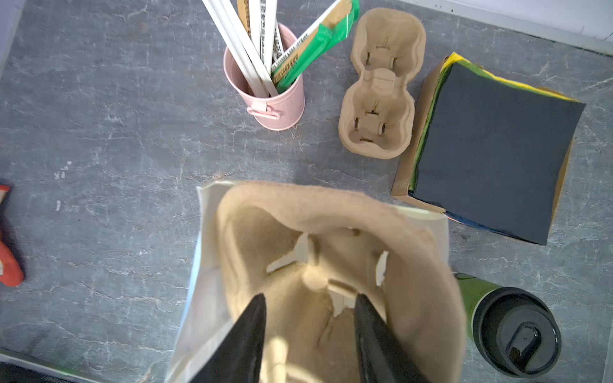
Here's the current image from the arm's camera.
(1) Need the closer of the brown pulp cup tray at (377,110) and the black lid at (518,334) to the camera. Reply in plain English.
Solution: The nearer to the camera, of the brown pulp cup tray at (377,110) and the black lid at (518,334), is the black lid.
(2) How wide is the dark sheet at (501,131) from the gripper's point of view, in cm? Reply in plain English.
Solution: Edge to edge, the dark sheet at (501,131) spans 19.4 cm.
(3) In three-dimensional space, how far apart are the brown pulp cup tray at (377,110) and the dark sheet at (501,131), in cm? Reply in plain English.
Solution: Measured point to point, the brown pulp cup tray at (377,110) and the dark sheet at (501,131) are 17.9 cm apart.
